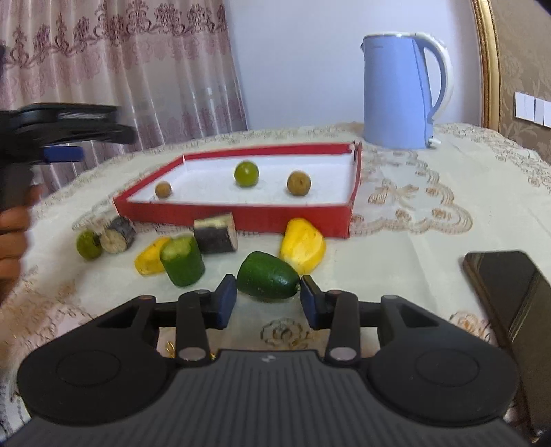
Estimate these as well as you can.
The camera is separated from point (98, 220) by 344 millimetres.
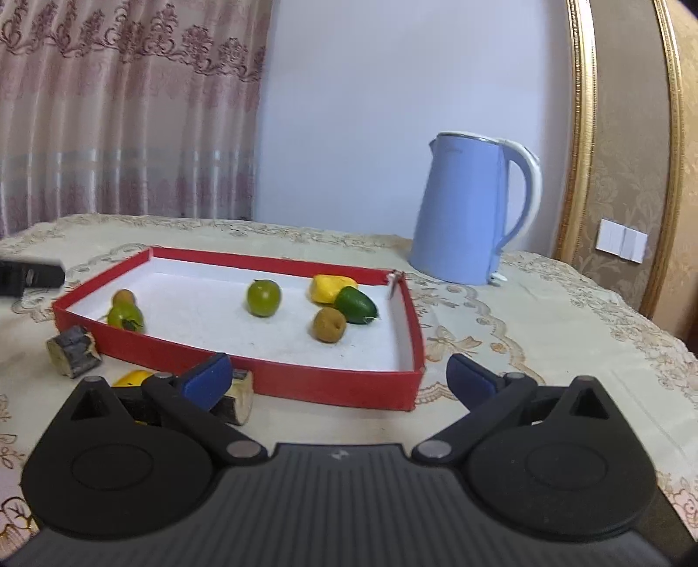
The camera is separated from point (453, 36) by 848 millimetres.
